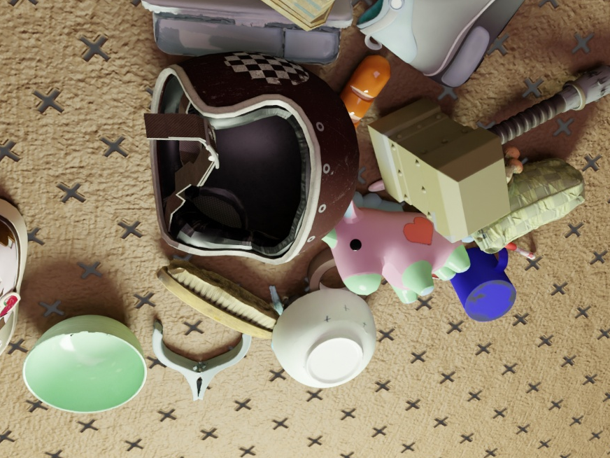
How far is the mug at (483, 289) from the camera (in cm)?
96.5
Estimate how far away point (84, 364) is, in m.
0.840
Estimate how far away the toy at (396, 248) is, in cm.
87.6
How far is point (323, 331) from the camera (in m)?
0.885
